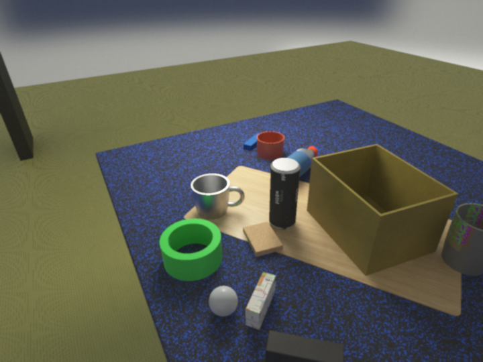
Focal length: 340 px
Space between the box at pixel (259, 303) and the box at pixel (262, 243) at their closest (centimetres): 6.7
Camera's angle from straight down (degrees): 58
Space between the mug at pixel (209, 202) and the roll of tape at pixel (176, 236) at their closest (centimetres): 5.0
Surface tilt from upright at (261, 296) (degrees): 90
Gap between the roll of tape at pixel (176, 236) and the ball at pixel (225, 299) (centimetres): 5.1
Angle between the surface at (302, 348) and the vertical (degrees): 90
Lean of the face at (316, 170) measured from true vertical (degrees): 0
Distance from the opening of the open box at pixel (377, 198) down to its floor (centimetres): 12.1
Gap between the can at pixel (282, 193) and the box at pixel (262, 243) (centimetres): 0.5
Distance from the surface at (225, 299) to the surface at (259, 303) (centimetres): 4.9
